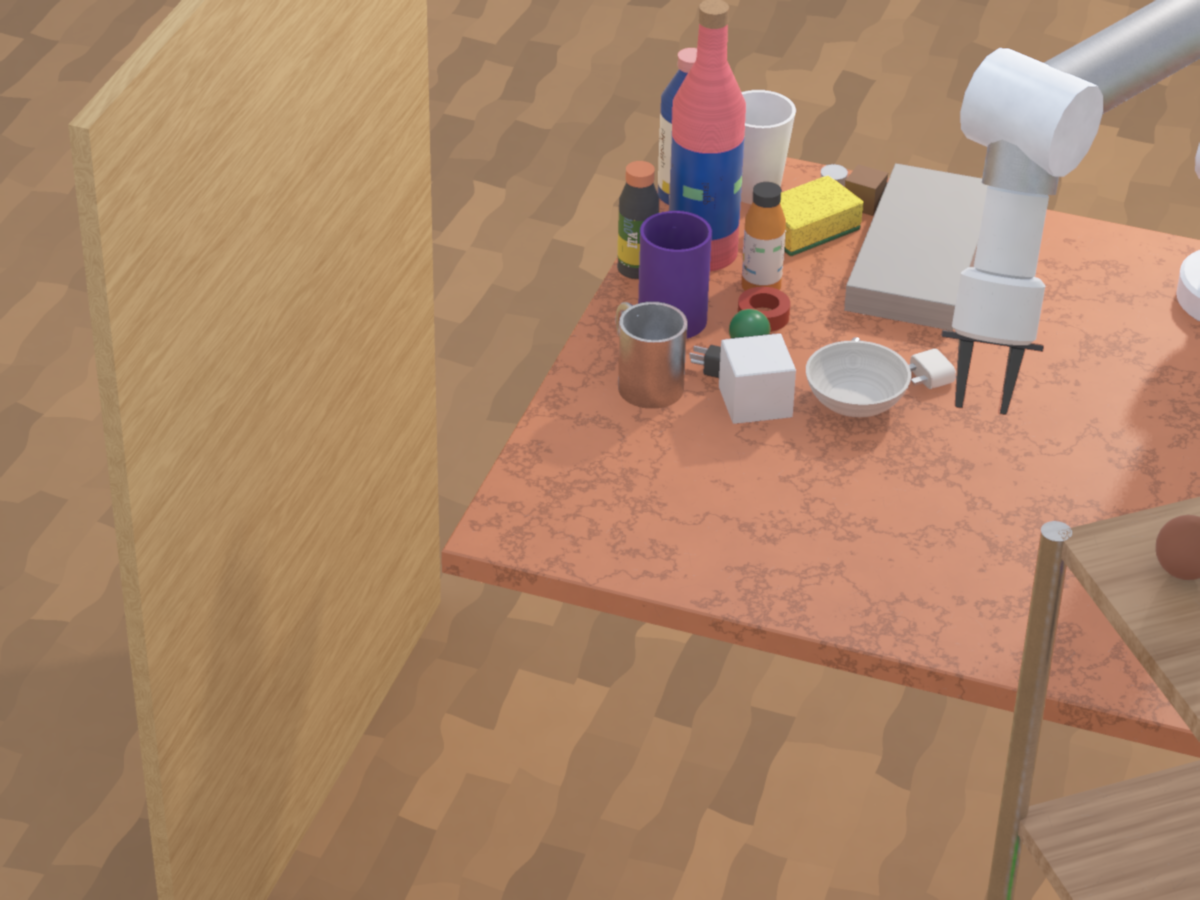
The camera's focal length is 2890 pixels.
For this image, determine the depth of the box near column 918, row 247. 3.06 m
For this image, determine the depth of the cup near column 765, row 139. 3.12 m
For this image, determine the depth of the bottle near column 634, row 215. 3.02 m
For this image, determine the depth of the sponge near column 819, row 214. 3.10 m
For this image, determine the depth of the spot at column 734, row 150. 3.00 m
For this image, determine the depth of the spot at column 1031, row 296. 2.62 m
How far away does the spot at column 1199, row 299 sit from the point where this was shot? 3.01 m
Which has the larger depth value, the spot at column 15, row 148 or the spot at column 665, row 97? The spot at column 15, row 148
